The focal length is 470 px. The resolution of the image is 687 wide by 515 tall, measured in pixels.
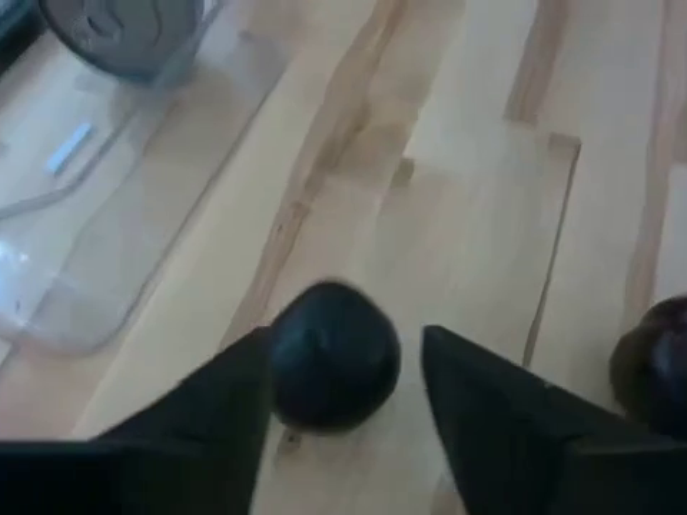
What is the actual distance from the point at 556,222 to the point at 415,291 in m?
0.080

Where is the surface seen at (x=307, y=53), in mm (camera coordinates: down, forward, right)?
(-130, 295, -24)

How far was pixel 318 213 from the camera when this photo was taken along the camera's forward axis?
9.53 inches

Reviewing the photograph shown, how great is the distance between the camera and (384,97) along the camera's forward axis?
27.7 cm

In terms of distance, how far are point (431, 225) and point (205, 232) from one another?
116mm

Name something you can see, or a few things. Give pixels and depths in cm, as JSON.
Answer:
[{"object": "plum", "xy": [334, 375], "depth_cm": 15.5}]

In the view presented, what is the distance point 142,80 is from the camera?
0.921ft

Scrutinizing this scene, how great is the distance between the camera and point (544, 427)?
6.4cm

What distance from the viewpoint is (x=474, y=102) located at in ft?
0.899

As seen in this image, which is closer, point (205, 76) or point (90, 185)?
point (90, 185)

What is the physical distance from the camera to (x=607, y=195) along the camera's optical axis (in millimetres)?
244

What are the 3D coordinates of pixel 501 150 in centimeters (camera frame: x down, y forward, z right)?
(-5.8, 25.8, 8.5)

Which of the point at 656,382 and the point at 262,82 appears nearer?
the point at 656,382

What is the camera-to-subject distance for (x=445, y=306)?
21.8 cm

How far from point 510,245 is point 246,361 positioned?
0.180 metres

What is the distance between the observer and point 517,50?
29.1cm

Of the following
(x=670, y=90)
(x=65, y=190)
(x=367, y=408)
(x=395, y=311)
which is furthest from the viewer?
(x=670, y=90)

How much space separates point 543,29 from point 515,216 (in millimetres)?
142
